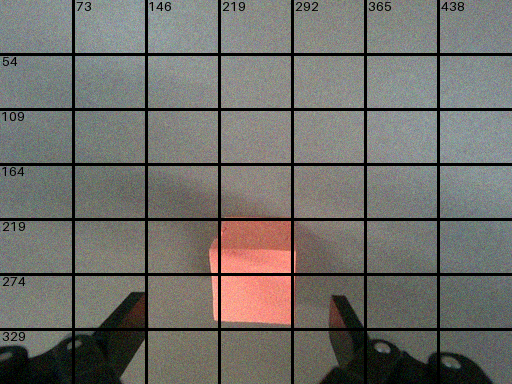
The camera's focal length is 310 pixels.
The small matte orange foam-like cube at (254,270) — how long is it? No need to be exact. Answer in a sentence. The maximum extent of the small matte orange foam-like cube at (254,270) is roughly 3 in.
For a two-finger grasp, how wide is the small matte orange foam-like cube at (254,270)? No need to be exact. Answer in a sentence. The width of the small matte orange foam-like cube at (254,270) is 2 in.
